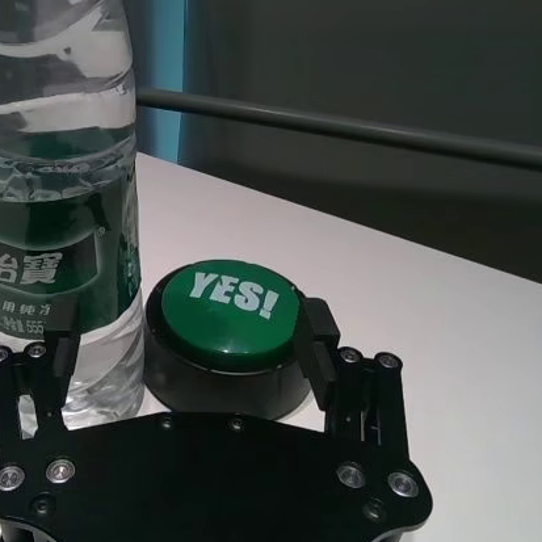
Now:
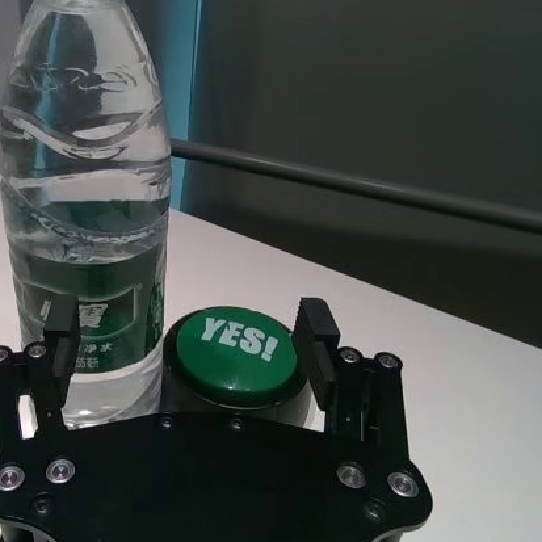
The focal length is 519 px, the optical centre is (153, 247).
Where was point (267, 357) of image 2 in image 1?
[266, 314]
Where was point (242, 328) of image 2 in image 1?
[236, 282]
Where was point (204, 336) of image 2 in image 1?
[193, 293]
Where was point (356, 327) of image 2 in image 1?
[362, 278]
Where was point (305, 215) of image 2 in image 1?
[302, 167]
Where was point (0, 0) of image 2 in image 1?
out of view
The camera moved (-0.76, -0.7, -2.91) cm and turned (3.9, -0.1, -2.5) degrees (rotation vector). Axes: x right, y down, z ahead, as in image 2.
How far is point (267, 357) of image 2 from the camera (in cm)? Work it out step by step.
In image 1: (266, 314)
Lens distortion: small
Corrected for the turn = (266, 314) rotated by (-3.9, 0.1, 2.5) degrees = (264, 355)
Disparity in x = 264 - 267 = -3 px, too small to triangulate
Estimated depth ≈ 23.5 cm
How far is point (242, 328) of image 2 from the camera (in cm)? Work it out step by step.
In image 1: (236, 282)
Lens distortion: small
Corrected for the turn = (236, 282) rotated by (-3.9, 0.1, 2.5) degrees = (235, 321)
Disparity in x = 235 - 242 = -7 px, too small to triangulate
Estimated depth ≈ 24.8 cm
